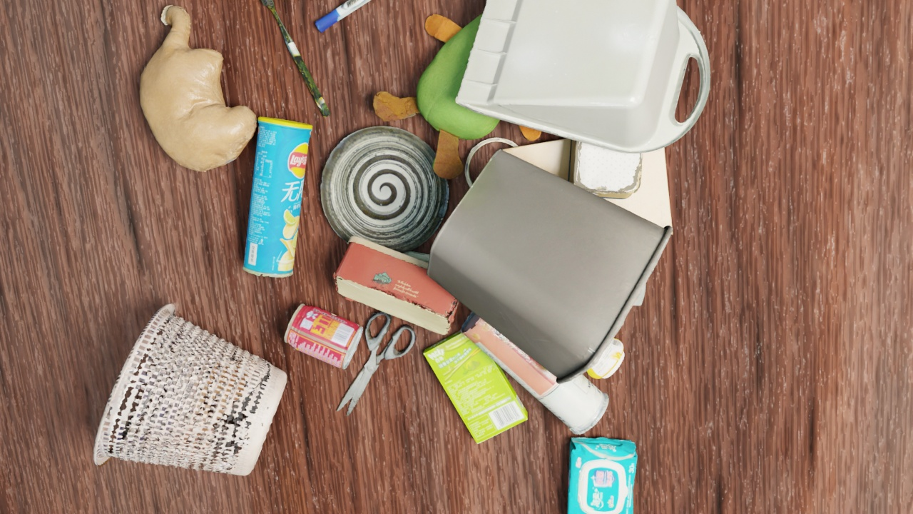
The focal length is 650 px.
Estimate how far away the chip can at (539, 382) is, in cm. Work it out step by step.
Edge pixels: (471, 313), (596, 424)
Real size across the line of sight ~ 22.8 cm
Size in pixels = sqrt((596 - 471)**2 + (424 - 313)**2) = 167 px
Depth = focal length * real size / size in pixels = 650 * 22.8 / 167 = 88.7 cm
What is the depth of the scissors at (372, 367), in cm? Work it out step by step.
Edge pixels: (388, 314), (347, 415)
Real size across the line of sight ~ 15.9 cm
Size in pixels = sqrt((388 - 347)**2 + (415 - 314)**2) = 109 px
Depth = focal length * real size / size in pixels = 650 * 15.9 / 109 = 94.8 cm
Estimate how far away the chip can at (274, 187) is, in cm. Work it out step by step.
Edge pixels: (286, 120), (265, 276)
Real size across the line of sight ~ 21.7 cm
Size in pixels = sqrt((286 - 265)**2 + (276 - 120)**2) = 157 px
Depth = focal length * real size / size in pixels = 650 * 21.7 / 157 = 89.8 cm
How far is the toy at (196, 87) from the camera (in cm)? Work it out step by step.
Edge pixels: (161, 11), (241, 152)
Real size across the line of sight ~ 21.9 cm
Size in pixels = sqrt((241 - 161)**2 + (152 - 11)**2) = 162 px
Depth = focal length * real size / size in pixels = 650 * 21.9 / 162 = 87.9 cm
